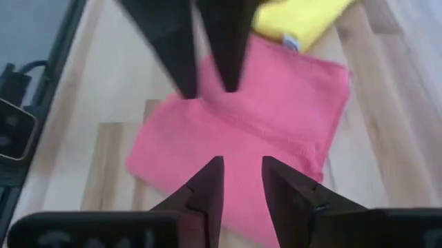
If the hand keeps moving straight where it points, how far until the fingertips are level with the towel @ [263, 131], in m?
0.106 m
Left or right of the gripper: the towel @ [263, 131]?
right
